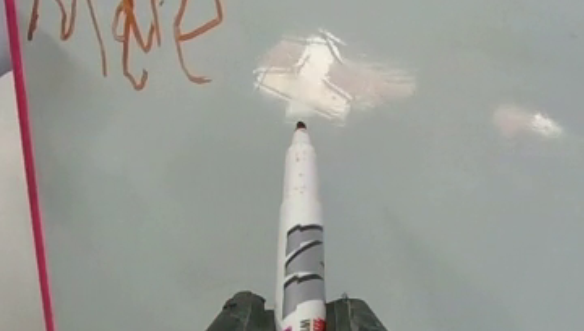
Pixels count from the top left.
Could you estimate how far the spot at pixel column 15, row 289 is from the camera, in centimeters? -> 50.4 cm
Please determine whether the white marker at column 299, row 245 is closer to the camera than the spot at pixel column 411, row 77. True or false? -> true
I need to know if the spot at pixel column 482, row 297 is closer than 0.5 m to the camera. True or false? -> true
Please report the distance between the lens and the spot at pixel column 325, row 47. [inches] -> 9.3 in
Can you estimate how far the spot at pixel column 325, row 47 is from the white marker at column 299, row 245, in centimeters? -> 10.6 cm
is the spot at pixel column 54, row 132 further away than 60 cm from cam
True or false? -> false
